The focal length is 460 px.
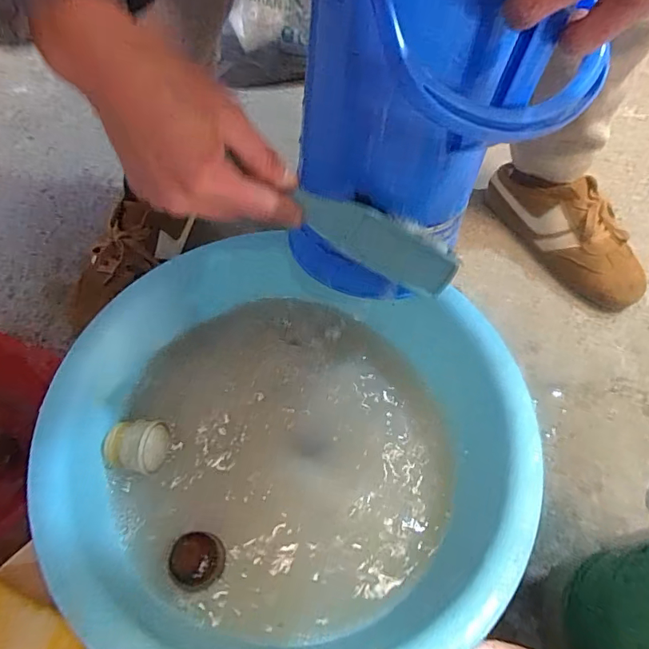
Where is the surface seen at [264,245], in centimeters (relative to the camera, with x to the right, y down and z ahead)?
(-5.8, -7.7, 45.1)

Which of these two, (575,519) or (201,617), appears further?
(575,519)

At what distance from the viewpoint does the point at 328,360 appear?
1.503 ft

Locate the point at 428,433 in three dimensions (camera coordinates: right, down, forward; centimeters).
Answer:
(9.8, 10.2, 42.9)

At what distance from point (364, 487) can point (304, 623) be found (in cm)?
10.9

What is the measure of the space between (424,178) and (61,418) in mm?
331

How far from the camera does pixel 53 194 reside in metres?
0.660

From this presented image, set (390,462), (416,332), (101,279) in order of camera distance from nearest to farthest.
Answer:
(390,462)
(416,332)
(101,279)

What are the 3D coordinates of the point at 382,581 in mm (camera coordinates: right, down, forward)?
(46, 202, 359)

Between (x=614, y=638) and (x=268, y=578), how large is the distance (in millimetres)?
242

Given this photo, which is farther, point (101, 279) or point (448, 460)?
point (101, 279)

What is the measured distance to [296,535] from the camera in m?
0.377

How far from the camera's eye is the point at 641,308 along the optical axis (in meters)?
0.588

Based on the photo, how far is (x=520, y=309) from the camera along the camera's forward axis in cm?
57.9

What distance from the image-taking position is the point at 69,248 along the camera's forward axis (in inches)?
23.82

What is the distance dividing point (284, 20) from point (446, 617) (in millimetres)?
820

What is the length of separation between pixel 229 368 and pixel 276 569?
0.587ft

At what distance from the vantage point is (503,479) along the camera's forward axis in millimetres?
344

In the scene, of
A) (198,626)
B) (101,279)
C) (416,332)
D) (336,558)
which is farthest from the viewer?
(101,279)

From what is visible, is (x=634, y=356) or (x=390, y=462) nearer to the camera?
(x=390, y=462)

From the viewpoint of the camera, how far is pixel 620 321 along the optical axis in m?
0.571

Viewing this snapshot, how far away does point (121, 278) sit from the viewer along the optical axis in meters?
0.511

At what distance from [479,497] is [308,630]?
6.40 inches
